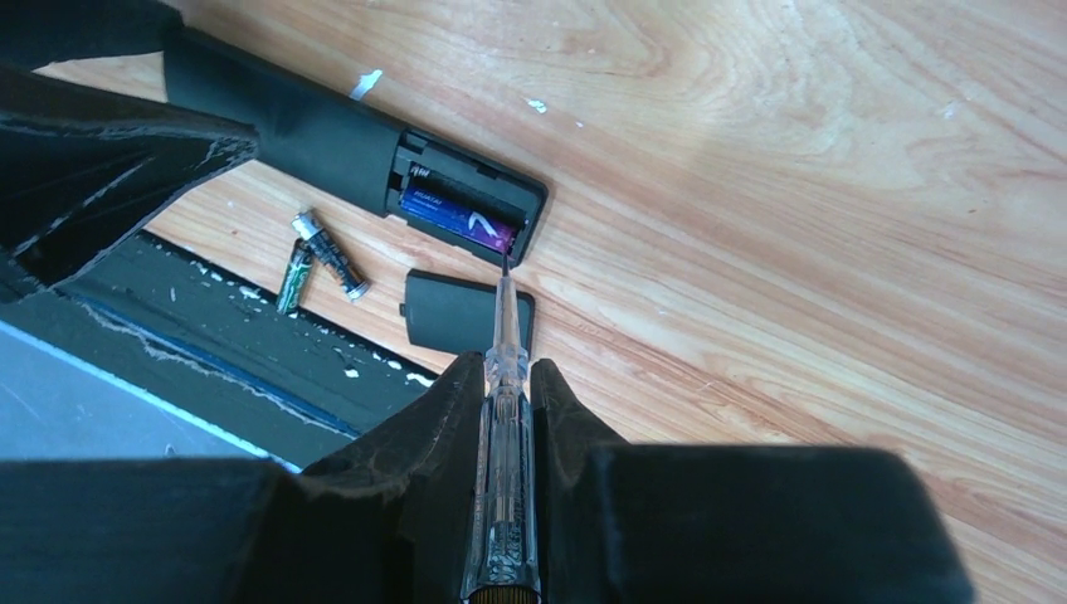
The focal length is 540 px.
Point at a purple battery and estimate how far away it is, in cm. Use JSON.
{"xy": [424, 204], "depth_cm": 19.9}
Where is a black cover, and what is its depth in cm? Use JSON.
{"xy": [449, 305], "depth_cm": 23.0}
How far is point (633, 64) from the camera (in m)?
0.17
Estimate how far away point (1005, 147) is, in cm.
15.4
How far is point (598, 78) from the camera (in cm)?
17.4
